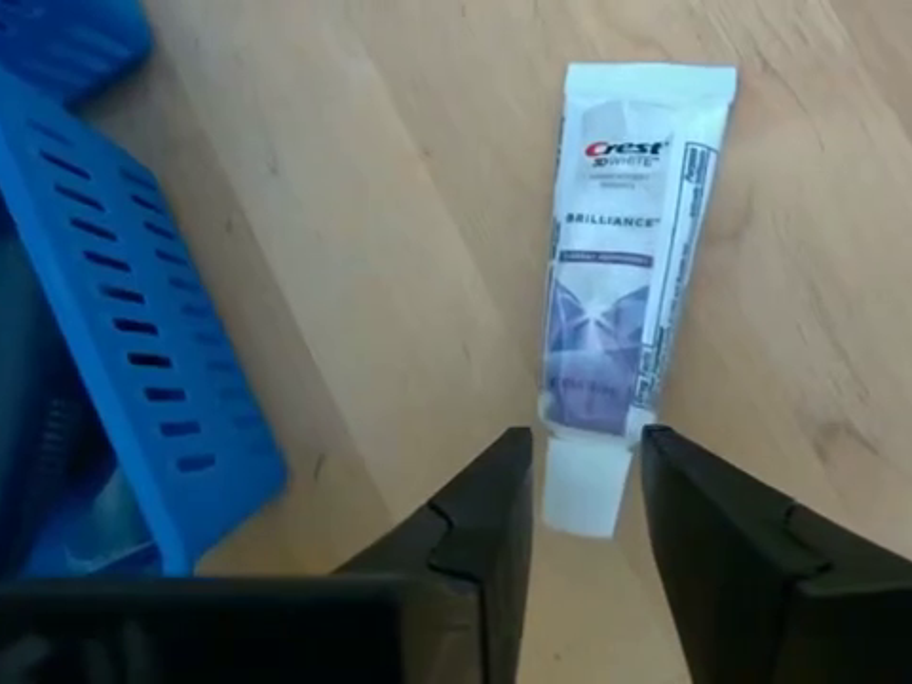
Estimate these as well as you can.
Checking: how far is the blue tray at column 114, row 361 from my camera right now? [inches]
4.0 inches.
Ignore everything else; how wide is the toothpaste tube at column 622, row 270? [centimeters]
2.8 centimeters.
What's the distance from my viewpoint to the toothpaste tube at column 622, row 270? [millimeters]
123 millimeters.
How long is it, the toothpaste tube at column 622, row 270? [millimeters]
102 millimeters.
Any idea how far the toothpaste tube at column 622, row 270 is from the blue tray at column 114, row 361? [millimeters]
92 millimeters.
